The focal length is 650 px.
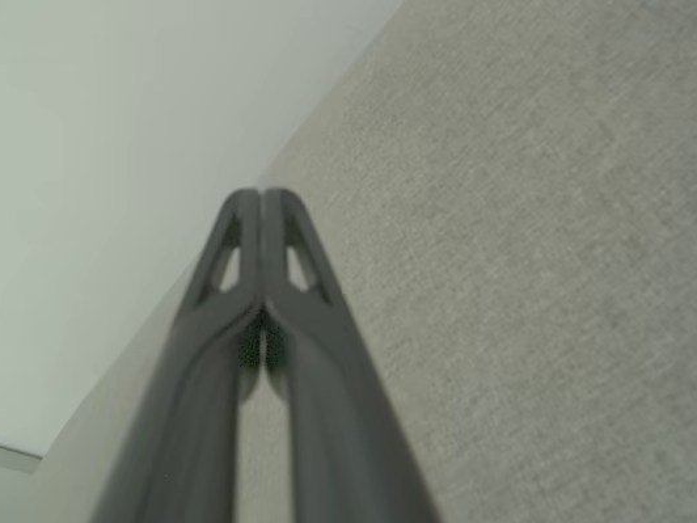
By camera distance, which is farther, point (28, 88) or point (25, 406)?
point (25, 406)

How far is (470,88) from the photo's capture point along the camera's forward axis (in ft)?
0.931

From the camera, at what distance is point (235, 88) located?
63.8 centimetres

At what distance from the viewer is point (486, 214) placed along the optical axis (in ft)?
0.800

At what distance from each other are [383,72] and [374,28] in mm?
276

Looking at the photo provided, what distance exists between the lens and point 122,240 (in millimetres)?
753

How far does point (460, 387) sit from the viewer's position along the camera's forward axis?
0.224 meters

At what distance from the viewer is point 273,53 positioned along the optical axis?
61.8 cm

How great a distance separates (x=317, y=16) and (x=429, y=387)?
0.463 meters

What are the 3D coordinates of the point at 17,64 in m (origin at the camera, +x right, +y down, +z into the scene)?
(-0.333, -0.197, 0.588)

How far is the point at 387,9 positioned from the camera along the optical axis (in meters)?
0.604

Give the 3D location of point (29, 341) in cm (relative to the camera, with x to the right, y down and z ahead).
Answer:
(-44.1, 11.3, 85.5)

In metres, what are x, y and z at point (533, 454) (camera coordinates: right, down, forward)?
(0.051, 0.053, 0.196)

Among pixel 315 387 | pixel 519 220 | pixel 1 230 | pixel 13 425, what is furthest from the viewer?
pixel 13 425

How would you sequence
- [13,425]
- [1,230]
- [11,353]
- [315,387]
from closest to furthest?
[315,387], [1,230], [11,353], [13,425]

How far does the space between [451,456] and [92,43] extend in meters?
0.539

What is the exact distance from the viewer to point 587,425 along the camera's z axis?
18.7 centimetres

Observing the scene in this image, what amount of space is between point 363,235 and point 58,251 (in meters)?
0.578

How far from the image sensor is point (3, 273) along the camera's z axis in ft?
2.518

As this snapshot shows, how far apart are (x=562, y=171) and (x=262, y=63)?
0.462 meters

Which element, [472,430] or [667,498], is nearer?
[667,498]

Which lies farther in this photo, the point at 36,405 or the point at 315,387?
the point at 36,405

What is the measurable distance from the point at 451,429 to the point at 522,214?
7.6 centimetres
